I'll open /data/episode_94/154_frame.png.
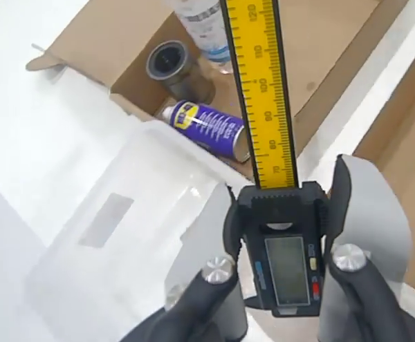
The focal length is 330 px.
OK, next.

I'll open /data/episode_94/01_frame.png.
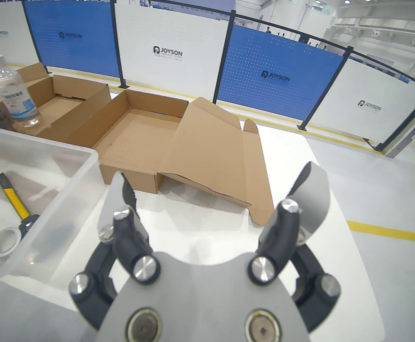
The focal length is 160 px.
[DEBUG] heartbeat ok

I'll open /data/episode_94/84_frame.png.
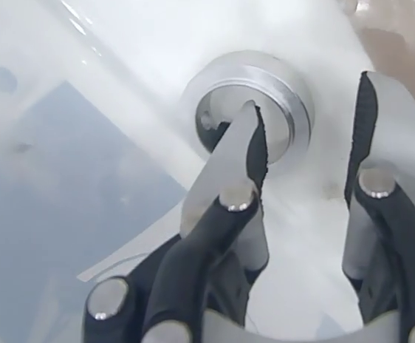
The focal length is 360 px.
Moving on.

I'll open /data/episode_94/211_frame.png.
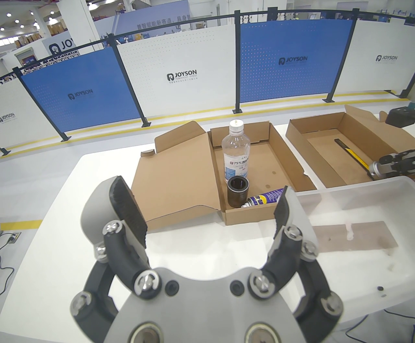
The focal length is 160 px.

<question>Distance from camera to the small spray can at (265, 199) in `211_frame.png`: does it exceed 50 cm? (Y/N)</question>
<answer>N.</answer>
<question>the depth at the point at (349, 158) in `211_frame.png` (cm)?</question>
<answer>Around 45.9 cm.</answer>
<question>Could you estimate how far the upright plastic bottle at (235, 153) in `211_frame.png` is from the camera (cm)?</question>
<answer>The camera is 35.0 cm from the upright plastic bottle at (235, 153) in `211_frame.png`.</answer>
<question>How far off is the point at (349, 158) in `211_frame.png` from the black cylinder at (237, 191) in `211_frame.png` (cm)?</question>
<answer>Approximately 40.7 cm.</answer>
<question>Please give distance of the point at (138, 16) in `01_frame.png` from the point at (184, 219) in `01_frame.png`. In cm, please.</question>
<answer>Roughly 257.3 cm.</answer>
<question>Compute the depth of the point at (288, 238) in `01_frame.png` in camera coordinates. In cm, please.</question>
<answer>Its depth is about 6.9 cm.</answer>
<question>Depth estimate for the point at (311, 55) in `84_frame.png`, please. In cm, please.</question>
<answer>Looks like 11.7 cm.</answer>
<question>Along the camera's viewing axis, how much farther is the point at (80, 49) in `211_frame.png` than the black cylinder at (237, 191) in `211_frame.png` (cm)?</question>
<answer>Close to 144.0 cm.</answer>
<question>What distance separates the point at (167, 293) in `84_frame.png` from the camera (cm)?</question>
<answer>7.5 cm, roughly.</answer>
